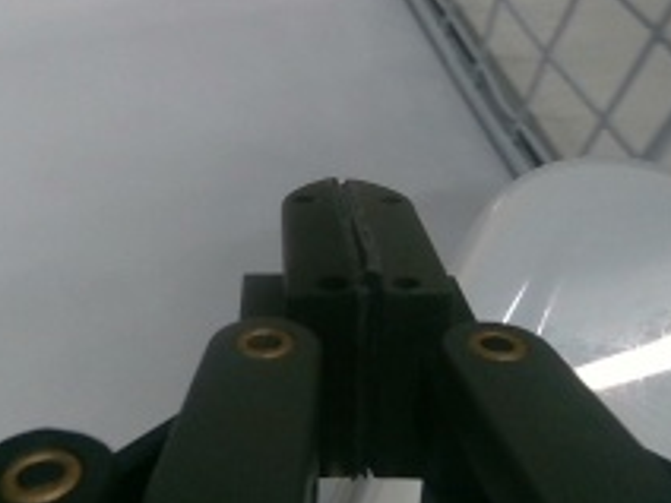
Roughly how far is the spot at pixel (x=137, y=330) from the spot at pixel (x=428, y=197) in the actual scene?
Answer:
roughly 3.4 inches
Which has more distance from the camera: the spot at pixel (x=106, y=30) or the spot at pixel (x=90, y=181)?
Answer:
the spot at pixel (x=106, y=30)
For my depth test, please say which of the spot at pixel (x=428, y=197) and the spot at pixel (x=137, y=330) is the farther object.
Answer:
the spot at pixel (x=428, y=197)
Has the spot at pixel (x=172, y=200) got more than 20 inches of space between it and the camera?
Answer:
no
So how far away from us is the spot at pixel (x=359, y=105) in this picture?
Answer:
roughly 8.3 inches
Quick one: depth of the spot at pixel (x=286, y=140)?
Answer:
roughly 7.9 inches
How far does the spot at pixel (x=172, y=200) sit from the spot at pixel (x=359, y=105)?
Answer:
roughly 2.6 inches
